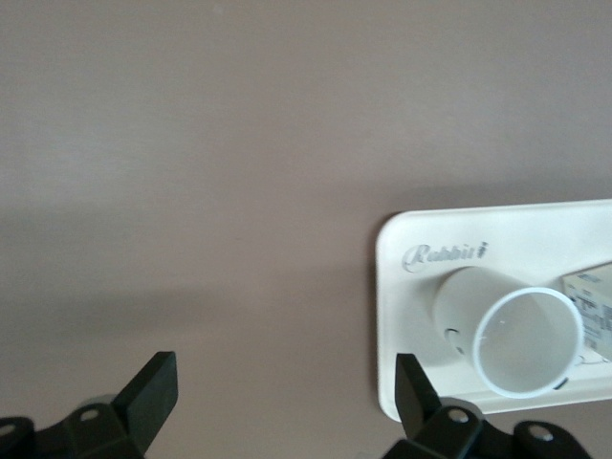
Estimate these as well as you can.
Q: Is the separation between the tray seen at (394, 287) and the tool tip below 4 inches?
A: no
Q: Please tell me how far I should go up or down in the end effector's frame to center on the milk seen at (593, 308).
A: down 1.0 inches
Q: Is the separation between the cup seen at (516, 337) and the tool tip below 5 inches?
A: no
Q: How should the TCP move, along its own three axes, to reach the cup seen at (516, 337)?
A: right 8.3 inches, down 2.2 inches, forward 7.5 inches
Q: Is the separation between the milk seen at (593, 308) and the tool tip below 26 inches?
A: yes
